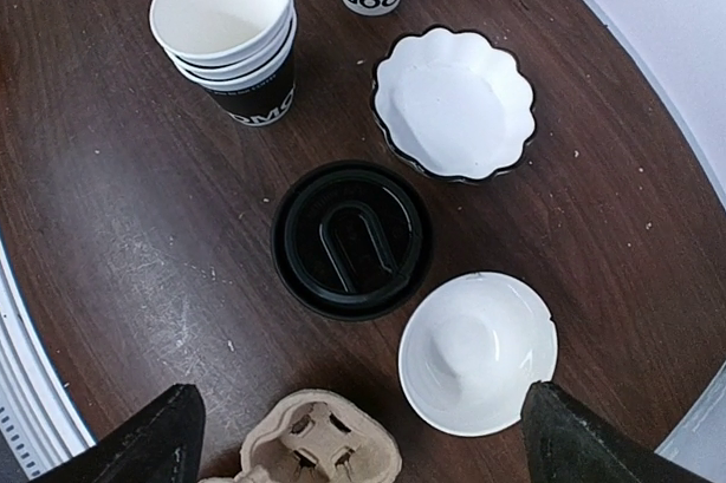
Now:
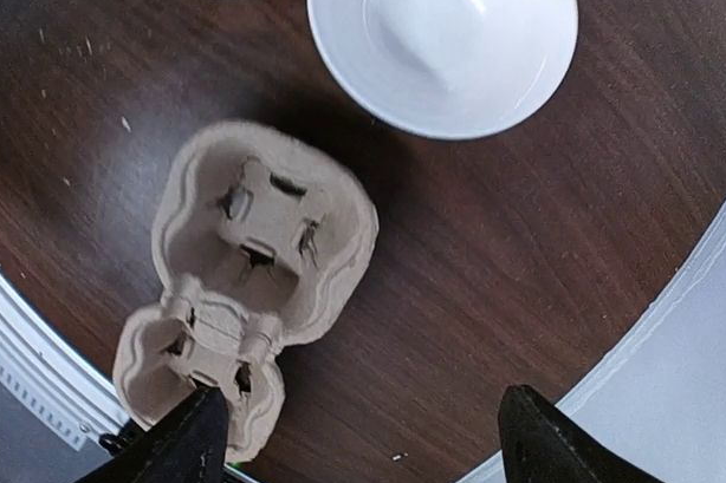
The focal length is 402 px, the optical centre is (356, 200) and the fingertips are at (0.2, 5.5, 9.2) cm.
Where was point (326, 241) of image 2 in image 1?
[360, 466]
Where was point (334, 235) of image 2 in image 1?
[367, 464]
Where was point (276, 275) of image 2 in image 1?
[314, 475]
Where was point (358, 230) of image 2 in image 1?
[387, 469]
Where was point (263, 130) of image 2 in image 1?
[337, 397]
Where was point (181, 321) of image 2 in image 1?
out of view
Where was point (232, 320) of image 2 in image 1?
out of view
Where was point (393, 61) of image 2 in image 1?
[432, 368]
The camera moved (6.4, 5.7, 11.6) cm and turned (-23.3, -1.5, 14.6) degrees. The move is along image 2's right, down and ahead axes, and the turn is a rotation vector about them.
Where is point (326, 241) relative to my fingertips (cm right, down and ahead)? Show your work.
In image 1: (360, 466)
Lens distortion: too large to triangulate
Estimated depth: about 20.6 cm
Right of the camera = (x - centre x) * depth / focal length = (326 - 356) * 20.6 / 402 = -1.5 cm
Down from the camera = (y - centre y) * depth / focal length = (241 - 200) * 20.6 / 402 = 2.1 cm
Offset = (right, down, depth) - fingertips = (-1.5, 2.1, 20.6) - (0.2, 5.5, 9.2) = (-1.7, -3.4, 11.4) cm
Between the fingers? no
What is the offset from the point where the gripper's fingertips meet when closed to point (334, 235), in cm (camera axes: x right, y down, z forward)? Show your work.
In image 1: (367, 464)
Lens distortion: too large to triangulate
Estimated depth: about 20.4 cm
Right of the camera = (x - centre x) * depth / focal length = (334 - 356) * 20.4 / 402 = -1.1 cm
Down from the camera = (y - centre y) * depth / focal length = (235 - 200) * 20.4 / 402 = 1.8 cm
Offset = (right, down, depth) - fingertips = (-1.1, 1.8, 20.4) - (0.2, 5.5, 9.2) = (-1.3, -3.7, 11.2) cm
Between the fingers? no
